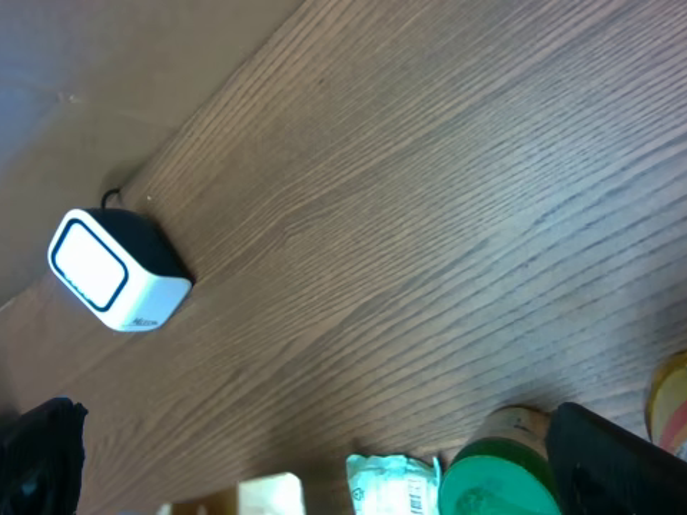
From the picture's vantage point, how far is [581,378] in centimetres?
29.8

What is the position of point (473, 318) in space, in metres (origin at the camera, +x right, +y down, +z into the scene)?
(0.091, 0.043, 0.332)

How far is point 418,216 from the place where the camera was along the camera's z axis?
35.0 centimetres

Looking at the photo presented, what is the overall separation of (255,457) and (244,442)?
0.060ft

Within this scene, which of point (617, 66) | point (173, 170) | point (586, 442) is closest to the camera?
point (586, 442)

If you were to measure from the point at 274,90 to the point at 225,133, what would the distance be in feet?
0.225

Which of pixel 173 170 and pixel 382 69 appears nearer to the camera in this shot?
pixel 382 69

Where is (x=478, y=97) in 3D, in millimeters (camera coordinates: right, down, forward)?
(93, -111, 324)

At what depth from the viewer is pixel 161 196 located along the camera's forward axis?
0.502 metres

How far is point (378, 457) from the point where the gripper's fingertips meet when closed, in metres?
0.304

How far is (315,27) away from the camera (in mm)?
389

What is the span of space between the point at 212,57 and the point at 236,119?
0.057m

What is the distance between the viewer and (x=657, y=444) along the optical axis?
237 mm

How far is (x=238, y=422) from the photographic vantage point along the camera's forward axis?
1.496 ft

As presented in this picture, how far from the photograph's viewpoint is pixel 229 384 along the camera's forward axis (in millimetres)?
460

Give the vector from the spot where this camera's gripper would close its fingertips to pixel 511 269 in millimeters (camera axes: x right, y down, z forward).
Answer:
(117, -26, 223)

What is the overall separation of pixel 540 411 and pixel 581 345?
0.053 metres

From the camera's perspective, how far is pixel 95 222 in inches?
17.00

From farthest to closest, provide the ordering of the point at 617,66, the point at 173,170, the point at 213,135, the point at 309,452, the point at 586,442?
the point at 173,170
the point at 213,135
the point at 309,452
the point at 617,66
the point at 586,442

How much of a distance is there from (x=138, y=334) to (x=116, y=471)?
0.617 ft

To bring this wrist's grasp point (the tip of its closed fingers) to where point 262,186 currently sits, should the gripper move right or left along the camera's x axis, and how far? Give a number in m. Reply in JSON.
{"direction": "left", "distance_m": 0.071}

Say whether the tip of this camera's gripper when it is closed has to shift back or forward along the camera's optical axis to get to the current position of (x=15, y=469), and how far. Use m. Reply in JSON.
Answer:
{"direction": "back", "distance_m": 0.023}

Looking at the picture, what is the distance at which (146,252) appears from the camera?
1.486 feet

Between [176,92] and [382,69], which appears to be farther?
[176,92]

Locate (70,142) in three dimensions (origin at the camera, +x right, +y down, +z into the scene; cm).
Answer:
(-26.5, -11.2, 43.8)

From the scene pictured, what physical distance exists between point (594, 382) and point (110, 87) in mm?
436

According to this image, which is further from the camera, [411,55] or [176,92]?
[176,92]
